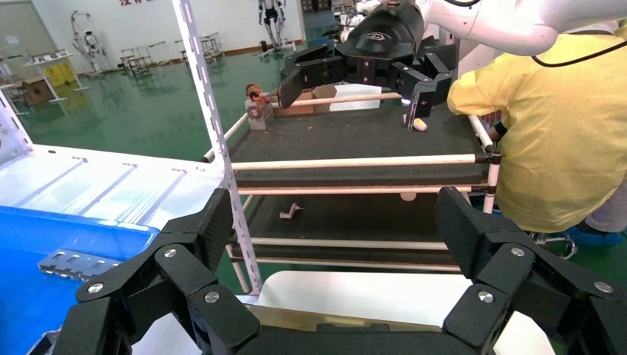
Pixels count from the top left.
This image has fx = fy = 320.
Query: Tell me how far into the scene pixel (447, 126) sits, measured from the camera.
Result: Roughly 1.34 m
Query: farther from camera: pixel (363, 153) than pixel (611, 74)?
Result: Yes
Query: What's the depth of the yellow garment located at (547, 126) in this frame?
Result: Roughly 0.93 m
